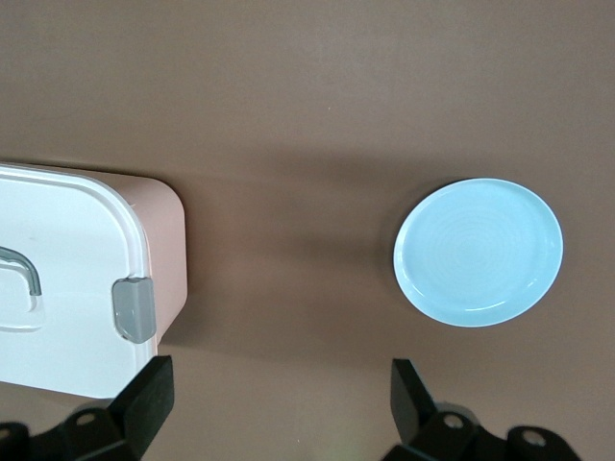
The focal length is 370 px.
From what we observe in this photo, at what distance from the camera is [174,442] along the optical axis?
0.62 metres

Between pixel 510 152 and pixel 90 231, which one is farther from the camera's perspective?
pixel 510 152

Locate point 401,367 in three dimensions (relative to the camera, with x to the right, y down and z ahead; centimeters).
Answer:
(3.4, 5.0, 13.7)

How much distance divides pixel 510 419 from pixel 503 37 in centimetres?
48.5

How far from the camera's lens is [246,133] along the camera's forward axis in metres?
0.44

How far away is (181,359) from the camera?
56.0 cm

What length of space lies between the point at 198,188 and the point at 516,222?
0.38 metres

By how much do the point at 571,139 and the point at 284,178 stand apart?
0.31 m

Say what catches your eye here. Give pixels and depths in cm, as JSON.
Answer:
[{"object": "white lidded box", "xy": [86, 288], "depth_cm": 34.9}, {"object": "blue plate", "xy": [478, 252], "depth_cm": 44.0}]

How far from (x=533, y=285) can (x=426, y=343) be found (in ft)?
0.49

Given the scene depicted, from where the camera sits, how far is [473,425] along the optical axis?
4.08 inches

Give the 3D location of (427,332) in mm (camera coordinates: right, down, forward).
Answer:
(154, 132, 487)

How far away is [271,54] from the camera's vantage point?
0.40 meters

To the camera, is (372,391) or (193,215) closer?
(193,215)

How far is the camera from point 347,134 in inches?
16.54

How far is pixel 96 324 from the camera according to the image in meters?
0.36

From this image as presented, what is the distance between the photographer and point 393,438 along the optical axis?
552mm

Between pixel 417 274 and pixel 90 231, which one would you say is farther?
pixel 417 274
